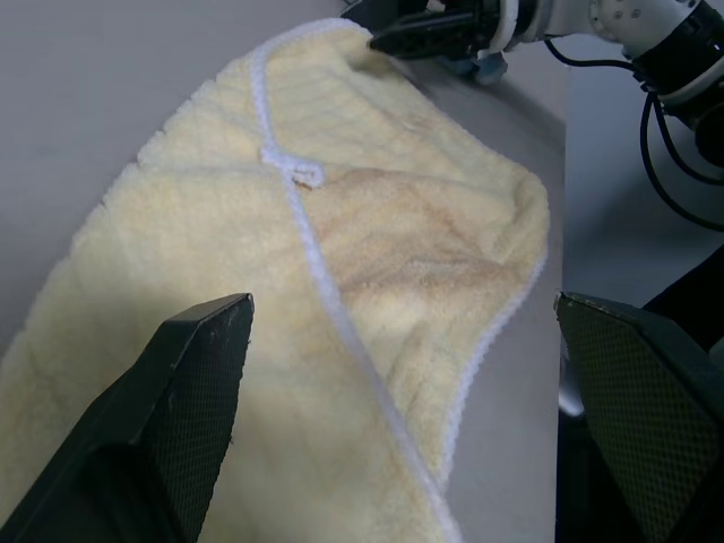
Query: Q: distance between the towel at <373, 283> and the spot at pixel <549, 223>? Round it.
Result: 7 in
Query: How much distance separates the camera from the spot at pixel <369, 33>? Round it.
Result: 13 in
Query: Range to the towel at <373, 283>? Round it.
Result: 8 in
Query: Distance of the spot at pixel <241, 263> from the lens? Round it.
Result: 6 in
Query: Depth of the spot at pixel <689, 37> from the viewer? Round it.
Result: 12 in
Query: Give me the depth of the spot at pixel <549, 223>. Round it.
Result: 12 in
